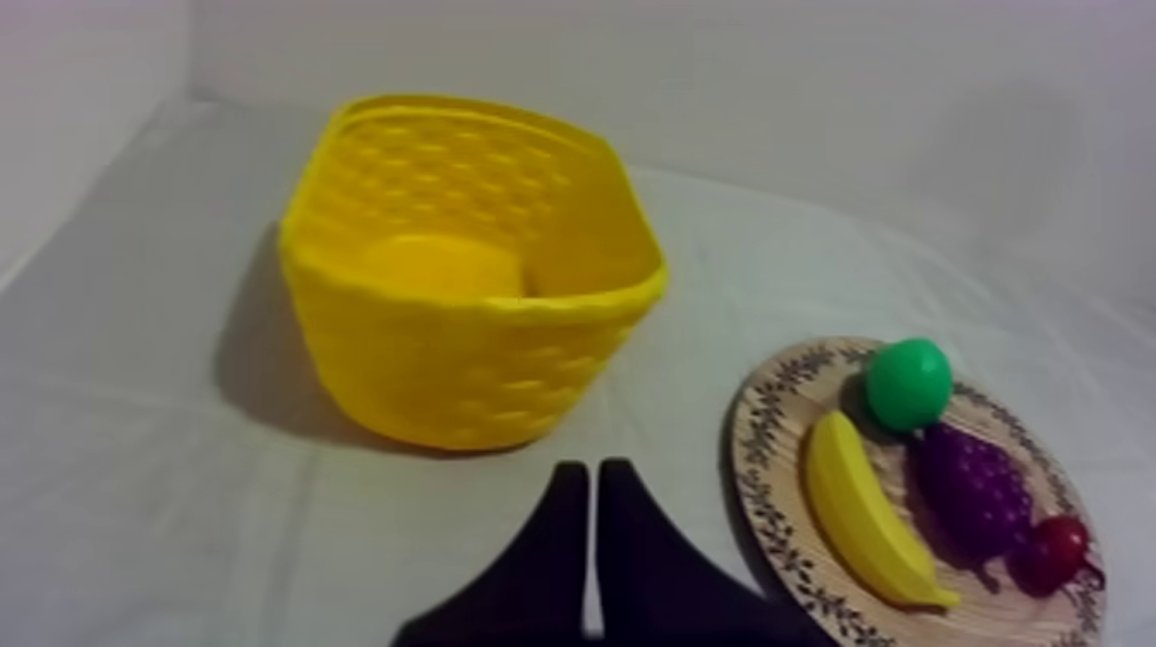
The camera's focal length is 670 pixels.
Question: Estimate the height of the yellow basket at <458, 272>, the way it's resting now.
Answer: ~11.4 cm

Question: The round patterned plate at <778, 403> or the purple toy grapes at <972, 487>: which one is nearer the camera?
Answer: the purple toy grapes

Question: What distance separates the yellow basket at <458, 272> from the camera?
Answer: ~47.6 cm

